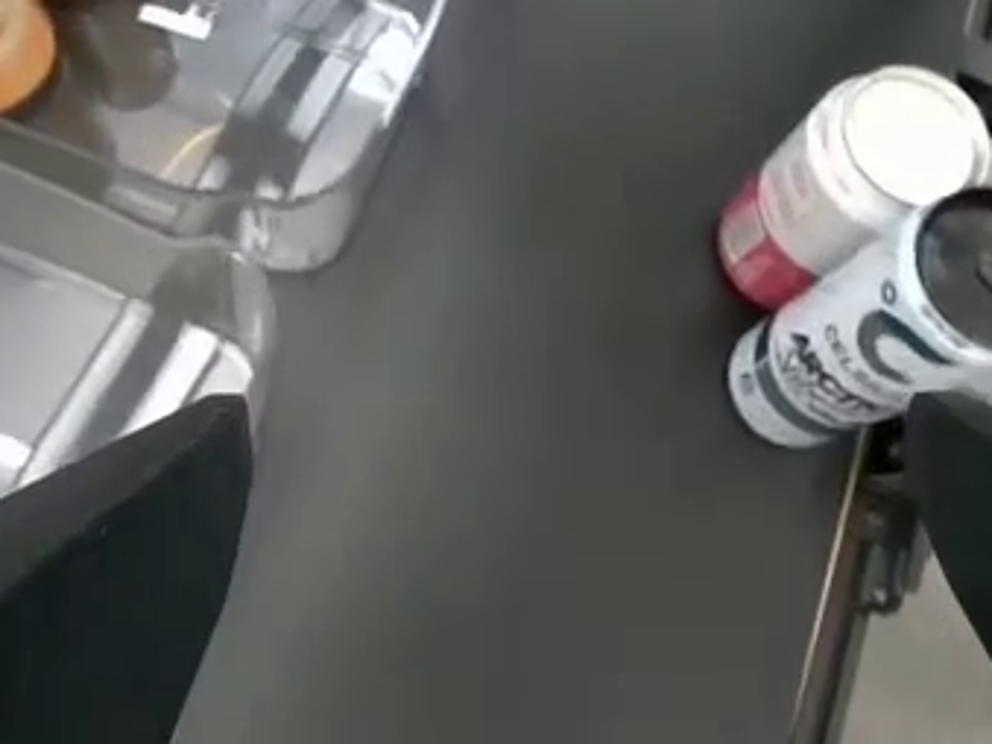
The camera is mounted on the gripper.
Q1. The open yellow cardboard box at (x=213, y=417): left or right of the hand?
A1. Can't see any open yellow cardboard box.

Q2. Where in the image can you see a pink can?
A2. (x=835, y=177)

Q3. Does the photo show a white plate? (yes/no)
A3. No.

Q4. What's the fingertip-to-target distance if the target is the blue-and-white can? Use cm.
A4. Approximately 22.0 centimetres.

